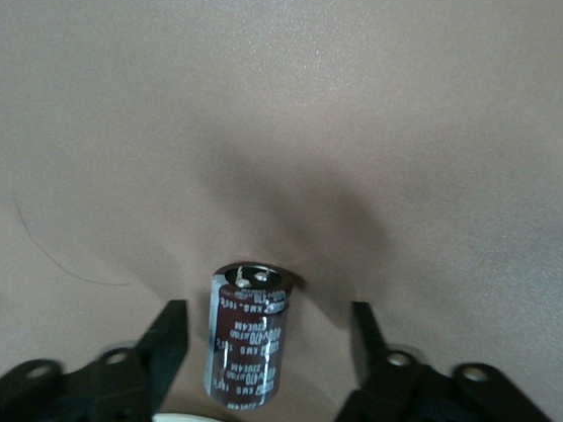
Prompt: How far are the gripper fingertips from the dark electrolytic capacitor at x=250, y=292, in centimetres?
Response: 3.6 centimetres in a straight line.

